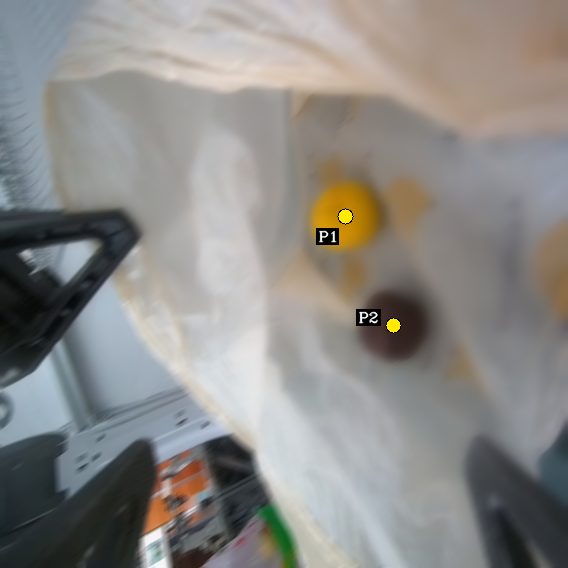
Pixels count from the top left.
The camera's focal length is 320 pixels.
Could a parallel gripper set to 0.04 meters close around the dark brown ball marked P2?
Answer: no
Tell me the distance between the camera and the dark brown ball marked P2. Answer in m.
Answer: ~0.286 meters
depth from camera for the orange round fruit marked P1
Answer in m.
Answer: ~0.301 meters
